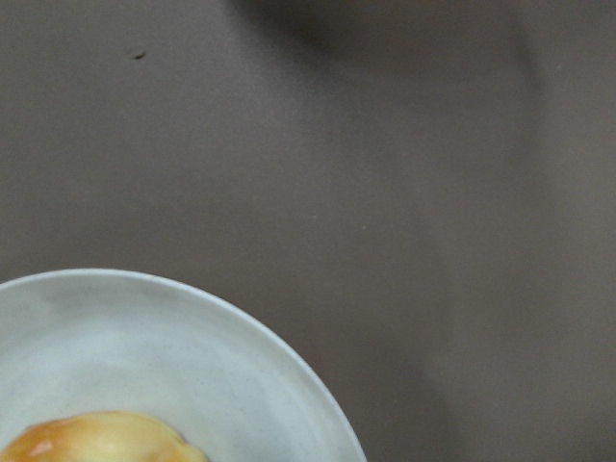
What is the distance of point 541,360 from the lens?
0.596 feet

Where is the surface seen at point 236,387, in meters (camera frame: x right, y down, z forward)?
(-0.029, 0.063, 0.177)

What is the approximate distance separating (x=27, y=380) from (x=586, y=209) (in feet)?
0.771

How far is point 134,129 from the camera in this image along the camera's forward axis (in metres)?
0.181

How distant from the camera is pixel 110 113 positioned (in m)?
0.181

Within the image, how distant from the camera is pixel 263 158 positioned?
180 millimetres

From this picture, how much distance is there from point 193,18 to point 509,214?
15.0cm

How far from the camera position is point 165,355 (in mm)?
177

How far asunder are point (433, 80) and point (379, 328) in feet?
0.337

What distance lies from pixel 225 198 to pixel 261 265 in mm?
31

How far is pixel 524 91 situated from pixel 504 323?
9.4 centimetres

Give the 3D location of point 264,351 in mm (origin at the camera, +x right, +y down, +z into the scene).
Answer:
(-17, 47, 170)

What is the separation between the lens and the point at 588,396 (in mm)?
182

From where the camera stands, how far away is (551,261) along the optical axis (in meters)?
0.180

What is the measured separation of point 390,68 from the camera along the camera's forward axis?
0.585 ft

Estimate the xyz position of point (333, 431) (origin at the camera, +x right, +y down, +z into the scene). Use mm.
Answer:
(9, 77, 169)

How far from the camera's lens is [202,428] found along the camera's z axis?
179mm

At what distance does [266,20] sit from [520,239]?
0.135 metres
